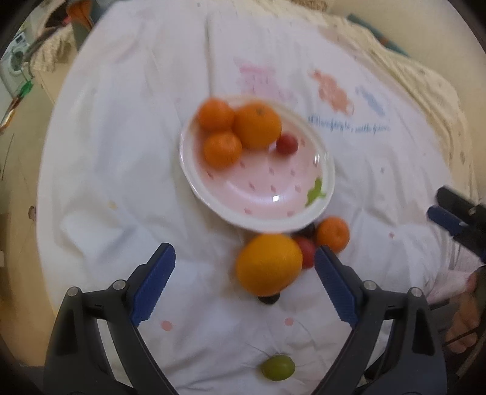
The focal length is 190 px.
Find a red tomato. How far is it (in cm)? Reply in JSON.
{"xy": [286, 143], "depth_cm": 23.3}
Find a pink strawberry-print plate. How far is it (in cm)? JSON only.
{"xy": [267, 200], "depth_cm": 21.9}
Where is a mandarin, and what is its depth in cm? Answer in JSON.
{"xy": [332, 235], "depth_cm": 18.9}
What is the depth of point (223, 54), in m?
0.299
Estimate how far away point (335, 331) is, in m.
0.152
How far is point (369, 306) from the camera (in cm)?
5.3
